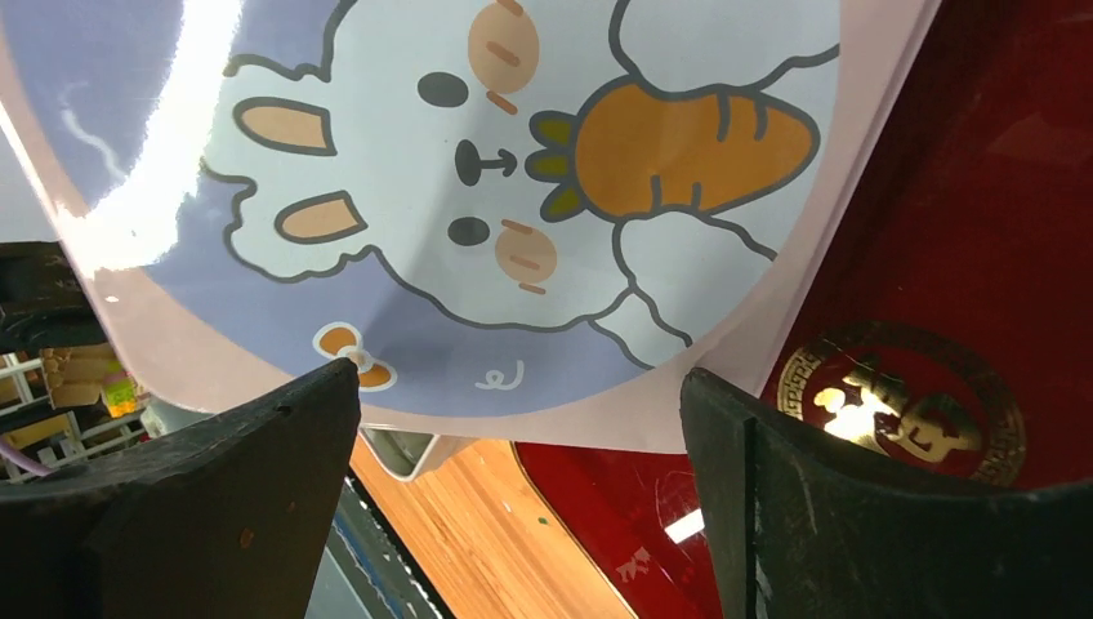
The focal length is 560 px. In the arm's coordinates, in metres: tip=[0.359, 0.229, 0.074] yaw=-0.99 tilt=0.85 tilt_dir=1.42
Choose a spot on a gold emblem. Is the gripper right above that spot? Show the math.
Gold emblem: pixel (902, 400)
Where the gripper would land: (522, 371)
Error right in the picture ≈ 0.082 m
Error up in the picture ≈ -0.003 m
Picture right, in the arm's axes = (cos(yaw), sin(yaw)) = (cos(-0.99), sin(-0.99)) = (0.549, -0.836)
Picture up, in the arm's axes = (-sin(yaw), cos(yaw)) = (0.836, 0.549)
Move = error right × picture right + error up × picture up = 0.082 × (0.549, -0.836) + (-0.003) × (0.836, 0.549) = (0.043, -0.070) m
New position = tip + move = (0.359, 0.229) + (0.043, -0.070) = (0.402, 0.159) m
Distance to move = √(0.043² + (-0.070)²) = 0.082 m
Lined up (within 0.02 m)? 0.082 ≥ 0.02, so no
